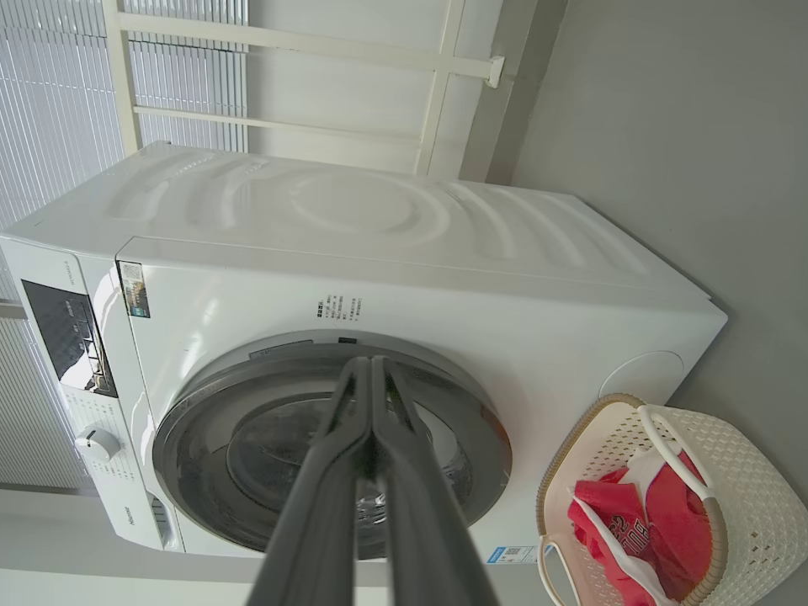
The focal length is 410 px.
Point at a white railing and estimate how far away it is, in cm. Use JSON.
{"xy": [438, 61], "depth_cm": 112.6}
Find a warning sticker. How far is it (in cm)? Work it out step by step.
Pixel: (132, 280)
Opposite edges: (129, 261), (139, 316)
Apparent size = sqrt((139 - 129)^2 + (316 - 261)^2) = 56 px
Physical size ≈ 6.2 cm
Distance = focal length * physical size / apparent size = 410 * 6.2 / 56 = 45.4 cm
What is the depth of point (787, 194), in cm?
44.1
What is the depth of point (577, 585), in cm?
56.0
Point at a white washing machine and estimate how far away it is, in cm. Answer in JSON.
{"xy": [221, 270], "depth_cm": 43.3}
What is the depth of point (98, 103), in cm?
127.3
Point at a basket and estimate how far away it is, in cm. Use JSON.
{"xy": [757, 512], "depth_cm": 34.5}
